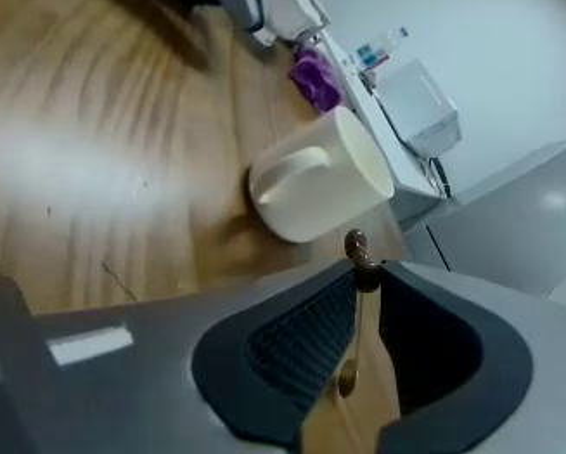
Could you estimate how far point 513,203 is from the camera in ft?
2.383

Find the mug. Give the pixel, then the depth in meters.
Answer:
(319, 177), 0.162 meters

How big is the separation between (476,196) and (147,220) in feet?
3.510

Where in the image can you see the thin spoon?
(355,255)

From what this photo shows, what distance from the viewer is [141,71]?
6.37 inches

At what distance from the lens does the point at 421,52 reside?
142.7 centimetres

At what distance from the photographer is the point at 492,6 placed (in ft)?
3.313

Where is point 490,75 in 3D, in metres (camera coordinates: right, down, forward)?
(1.332, -0.942, 1.135)

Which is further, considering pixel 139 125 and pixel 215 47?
pixel 215 47

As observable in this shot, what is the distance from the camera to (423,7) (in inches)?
53.51

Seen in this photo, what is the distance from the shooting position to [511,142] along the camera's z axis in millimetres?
1125

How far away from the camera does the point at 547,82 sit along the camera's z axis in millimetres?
895

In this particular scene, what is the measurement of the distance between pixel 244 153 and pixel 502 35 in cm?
207.1

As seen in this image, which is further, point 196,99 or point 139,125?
point 196,99

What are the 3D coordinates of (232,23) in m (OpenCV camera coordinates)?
(-0.083, -0.250, 0.281)

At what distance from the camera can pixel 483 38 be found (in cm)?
111.3

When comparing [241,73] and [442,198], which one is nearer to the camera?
[241,73]

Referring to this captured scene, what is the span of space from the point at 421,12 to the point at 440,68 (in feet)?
1.899

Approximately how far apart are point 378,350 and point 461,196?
45.04 inches
